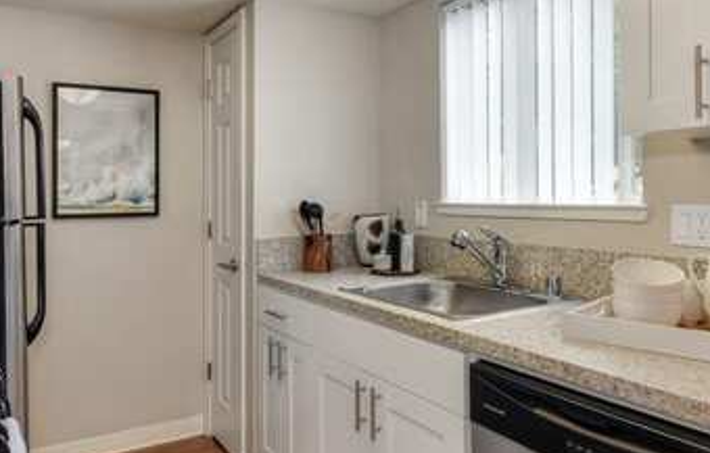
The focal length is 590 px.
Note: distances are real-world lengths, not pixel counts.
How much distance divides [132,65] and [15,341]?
144 cm

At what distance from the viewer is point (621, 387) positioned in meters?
1.14

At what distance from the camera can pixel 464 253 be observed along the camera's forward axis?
7.91 feet

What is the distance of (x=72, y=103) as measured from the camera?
2.70 m

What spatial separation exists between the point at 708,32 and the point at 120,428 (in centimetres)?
290

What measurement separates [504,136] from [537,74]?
0.88 ft

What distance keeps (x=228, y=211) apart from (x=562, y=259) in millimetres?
1519

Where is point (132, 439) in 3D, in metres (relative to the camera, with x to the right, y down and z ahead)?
(-1.12, 1.06, 2.95)

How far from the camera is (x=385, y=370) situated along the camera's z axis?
1.80 meters

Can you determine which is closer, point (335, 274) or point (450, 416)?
point (450, 416)

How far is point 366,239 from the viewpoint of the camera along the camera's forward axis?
8.79 ft

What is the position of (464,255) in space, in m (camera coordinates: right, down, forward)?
(0.44, 0.11, 2.41)

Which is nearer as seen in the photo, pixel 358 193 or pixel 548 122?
pixel 548 122

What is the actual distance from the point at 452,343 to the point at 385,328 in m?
0.30

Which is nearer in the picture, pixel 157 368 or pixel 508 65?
pixel 508 65

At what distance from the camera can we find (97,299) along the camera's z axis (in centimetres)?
283

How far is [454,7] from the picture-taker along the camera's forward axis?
2.45 meters

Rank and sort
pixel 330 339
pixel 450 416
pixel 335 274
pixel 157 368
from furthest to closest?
1. pixel 157 368
2. pixel 335 274
3. pixel 330 339
4. pixel 450 416

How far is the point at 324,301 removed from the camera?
2.09 meters

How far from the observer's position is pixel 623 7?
4.84ft

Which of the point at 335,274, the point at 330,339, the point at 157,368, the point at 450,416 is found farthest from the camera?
the point at 157,368

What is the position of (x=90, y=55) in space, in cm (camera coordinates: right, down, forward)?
(-129, -84, 275)

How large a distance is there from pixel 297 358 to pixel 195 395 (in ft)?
3.61
